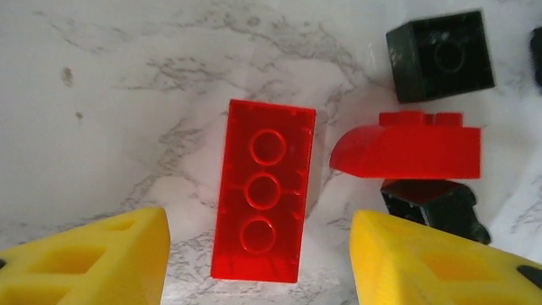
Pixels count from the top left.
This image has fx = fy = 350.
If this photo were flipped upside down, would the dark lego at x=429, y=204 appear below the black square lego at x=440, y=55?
no
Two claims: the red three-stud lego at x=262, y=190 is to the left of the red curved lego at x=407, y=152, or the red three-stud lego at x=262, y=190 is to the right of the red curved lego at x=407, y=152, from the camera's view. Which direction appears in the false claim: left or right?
right
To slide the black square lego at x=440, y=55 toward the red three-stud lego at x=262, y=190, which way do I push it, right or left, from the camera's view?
left
